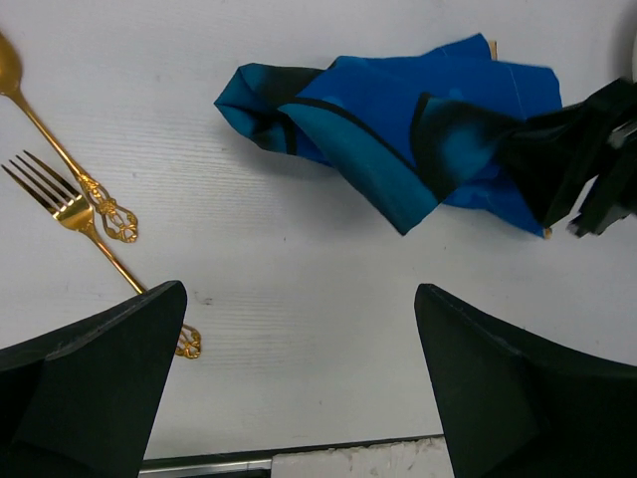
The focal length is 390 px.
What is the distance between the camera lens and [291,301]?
34.9 cm

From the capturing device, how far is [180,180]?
0.319 meters

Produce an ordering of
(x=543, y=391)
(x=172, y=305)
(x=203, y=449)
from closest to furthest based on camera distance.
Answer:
(x=543, y=391) < (x=172, y=305) < (x=203, y=449)

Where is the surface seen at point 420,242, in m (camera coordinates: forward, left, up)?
(0.377, -0.103, 0.003)

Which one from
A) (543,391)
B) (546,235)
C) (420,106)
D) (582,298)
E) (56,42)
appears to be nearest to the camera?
(543,391)

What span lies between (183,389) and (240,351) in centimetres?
5.7

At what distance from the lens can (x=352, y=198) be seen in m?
0.357

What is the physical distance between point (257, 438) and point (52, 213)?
25.5cm

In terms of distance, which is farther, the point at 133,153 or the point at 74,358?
the point at 133,153

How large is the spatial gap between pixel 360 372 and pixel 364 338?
0.111 ft

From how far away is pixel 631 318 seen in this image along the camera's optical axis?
1.490 ft

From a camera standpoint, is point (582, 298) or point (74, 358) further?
point (582, 298)

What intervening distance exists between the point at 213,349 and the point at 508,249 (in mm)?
309

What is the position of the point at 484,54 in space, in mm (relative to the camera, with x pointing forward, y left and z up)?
(371, -164, 185)

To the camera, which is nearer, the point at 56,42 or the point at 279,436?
the point at 56,42

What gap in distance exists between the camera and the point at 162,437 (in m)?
0.329

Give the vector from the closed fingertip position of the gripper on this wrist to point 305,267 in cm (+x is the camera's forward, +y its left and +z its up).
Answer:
(20.0, 0.3, -0.3)

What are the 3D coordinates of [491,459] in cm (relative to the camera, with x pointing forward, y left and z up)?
(8.6, -4.0, -4.8)

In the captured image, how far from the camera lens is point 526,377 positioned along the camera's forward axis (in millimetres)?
72

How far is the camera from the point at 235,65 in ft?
1.057

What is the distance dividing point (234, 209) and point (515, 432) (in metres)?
0.285

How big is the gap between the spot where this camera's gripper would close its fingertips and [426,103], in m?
0.174

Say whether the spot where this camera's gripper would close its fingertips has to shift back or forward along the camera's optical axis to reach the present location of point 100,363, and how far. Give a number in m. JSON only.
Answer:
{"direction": "back", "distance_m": 0.059}

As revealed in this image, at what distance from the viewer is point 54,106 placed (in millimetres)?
292

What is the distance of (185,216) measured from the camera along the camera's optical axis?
32.2 centimetres

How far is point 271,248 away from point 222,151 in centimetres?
9.1

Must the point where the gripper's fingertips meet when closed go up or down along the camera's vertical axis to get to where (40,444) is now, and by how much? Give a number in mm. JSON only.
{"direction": "down", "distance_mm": 20}
